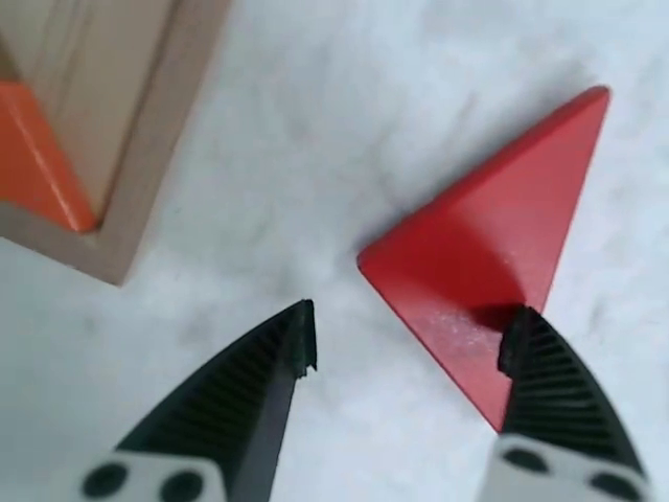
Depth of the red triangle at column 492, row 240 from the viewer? 12.6 centimeters
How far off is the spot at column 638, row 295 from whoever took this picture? 13.6 centimeters
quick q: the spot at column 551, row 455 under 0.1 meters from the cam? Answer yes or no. Yes
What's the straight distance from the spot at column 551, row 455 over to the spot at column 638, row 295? 8.3 centimeters
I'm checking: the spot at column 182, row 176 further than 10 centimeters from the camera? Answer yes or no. Yes
